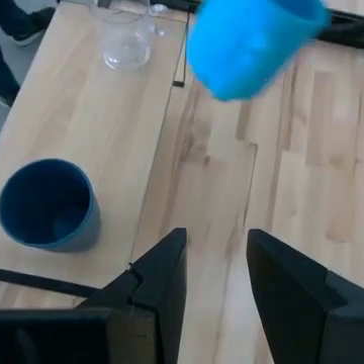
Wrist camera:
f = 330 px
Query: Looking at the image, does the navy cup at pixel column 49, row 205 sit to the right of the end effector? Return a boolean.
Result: False
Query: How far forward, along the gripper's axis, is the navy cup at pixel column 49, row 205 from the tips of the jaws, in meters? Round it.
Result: 0.22 meters.
